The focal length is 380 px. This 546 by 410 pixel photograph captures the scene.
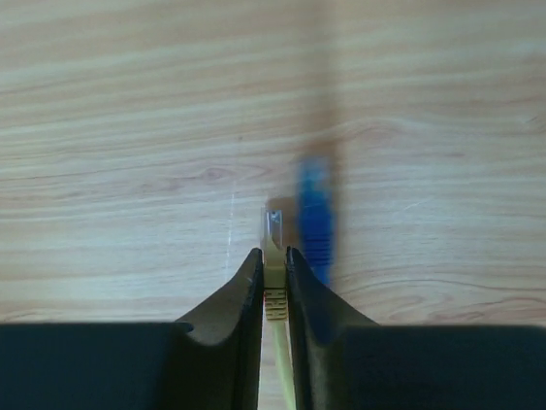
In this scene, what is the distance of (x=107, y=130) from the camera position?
6.01 inches

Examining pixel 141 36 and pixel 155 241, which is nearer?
pixel 141 36

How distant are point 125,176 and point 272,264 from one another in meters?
0.072

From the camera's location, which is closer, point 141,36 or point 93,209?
point 141,36

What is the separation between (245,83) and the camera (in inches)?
5.55

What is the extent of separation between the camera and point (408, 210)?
0.473ft

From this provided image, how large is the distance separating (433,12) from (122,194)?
13.7cm

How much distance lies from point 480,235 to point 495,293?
26mm

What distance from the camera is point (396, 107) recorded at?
0.446 feet

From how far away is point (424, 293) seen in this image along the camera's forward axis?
0.151 metres

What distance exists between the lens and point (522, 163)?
134 millimetres

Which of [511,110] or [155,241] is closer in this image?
[511,110]

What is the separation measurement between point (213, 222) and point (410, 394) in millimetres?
131

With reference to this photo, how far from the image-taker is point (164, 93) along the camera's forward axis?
0.146 m

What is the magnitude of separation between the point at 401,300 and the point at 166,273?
0.332 feet

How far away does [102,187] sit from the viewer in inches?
6.25

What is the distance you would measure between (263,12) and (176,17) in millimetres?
32

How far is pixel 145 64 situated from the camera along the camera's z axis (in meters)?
0.144

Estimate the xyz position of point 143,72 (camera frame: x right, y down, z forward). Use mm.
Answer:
(-50, -51, 145)

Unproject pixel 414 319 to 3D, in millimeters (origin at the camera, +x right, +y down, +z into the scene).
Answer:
(59, 48, 155)

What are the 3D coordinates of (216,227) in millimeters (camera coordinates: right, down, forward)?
(-23, 10, 157)
